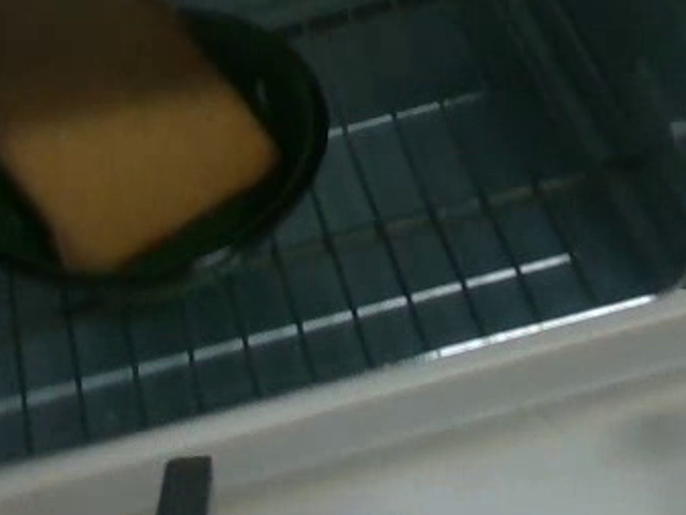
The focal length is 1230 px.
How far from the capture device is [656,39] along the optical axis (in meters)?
0.494

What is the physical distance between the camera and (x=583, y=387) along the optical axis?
493mm

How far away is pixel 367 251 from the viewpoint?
54.5 cm

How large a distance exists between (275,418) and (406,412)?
2.05 inches

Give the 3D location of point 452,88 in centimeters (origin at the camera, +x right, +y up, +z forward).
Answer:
(5.4, 8.4, 61.0)

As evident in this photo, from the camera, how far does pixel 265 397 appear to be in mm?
506

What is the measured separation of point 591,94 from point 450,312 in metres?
0.131

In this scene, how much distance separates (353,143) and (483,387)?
6.05 inches

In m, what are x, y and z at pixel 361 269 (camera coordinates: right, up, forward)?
(0.008, -0.005, 0.539)

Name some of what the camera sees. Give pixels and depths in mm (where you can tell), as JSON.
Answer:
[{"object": "wire rack", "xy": [446, 273]}, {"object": "dark bowl", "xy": [283, 131], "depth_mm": 530}]

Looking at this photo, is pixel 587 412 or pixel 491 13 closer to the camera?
pixel 587 412

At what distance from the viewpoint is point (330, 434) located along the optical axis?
0.489m

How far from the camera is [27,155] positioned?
0.498m

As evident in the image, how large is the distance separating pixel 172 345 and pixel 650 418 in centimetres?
20.1

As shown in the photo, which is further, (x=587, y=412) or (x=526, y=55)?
(x=526, y=55)

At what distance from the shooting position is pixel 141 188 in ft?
1.643

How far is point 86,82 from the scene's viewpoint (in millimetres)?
513

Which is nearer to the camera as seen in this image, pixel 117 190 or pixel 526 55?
pixel 117 190
